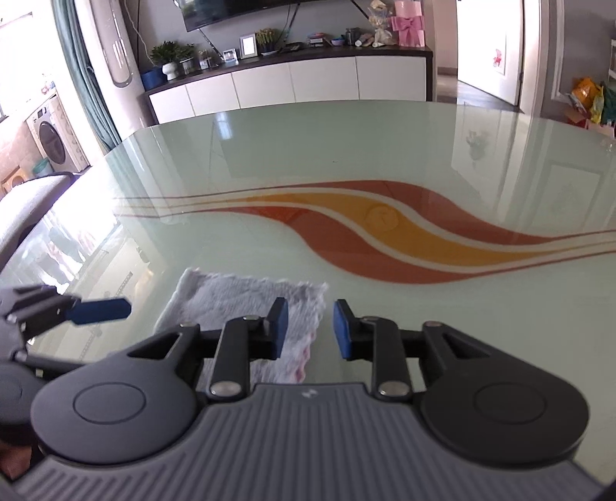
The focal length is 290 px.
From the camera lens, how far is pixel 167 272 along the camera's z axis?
24.2 cm

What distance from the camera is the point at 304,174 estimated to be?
0.32 meters

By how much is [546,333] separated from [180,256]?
1.042 ft

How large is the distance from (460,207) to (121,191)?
0.48 metres

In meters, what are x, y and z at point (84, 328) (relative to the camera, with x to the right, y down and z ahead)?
(-0.227, 0.087, 0.204)

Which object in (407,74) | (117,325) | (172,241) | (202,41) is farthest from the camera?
(202,41)

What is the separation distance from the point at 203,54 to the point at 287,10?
71.4cm

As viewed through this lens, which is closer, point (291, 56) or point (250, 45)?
point (291, 56)

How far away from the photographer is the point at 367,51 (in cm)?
124.9

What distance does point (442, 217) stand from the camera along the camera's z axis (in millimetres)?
240

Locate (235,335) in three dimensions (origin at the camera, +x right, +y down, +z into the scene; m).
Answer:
(-0.024, 0.029, 0.081)

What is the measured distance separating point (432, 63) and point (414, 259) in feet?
4.80

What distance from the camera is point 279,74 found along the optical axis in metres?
1.44

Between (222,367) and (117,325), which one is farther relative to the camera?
(117,325)

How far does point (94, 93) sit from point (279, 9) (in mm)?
1562

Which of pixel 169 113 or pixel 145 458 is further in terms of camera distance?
pixel 169 113

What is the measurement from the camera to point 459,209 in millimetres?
244

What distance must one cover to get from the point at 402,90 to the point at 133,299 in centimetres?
155.8

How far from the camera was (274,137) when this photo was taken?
41.1cm

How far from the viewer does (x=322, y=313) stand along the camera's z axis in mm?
186

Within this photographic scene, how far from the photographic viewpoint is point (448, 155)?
0.31m

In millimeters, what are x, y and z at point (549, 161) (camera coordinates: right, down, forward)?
(325, -108, 282)

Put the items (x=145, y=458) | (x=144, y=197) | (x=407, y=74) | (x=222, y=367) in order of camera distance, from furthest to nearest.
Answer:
(x=407, y=74) → (x=144, y=197) → (x=222, y=367) → (x=145, y=458)
